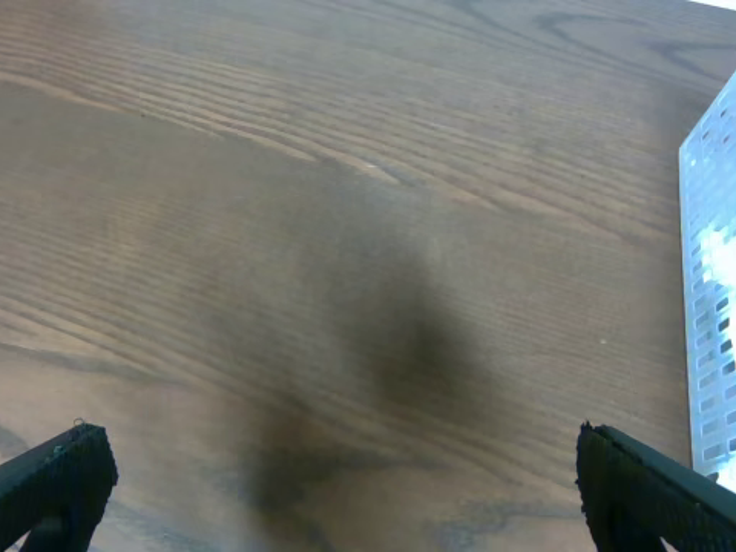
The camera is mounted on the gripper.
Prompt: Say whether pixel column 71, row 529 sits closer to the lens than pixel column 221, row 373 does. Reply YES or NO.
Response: YES.

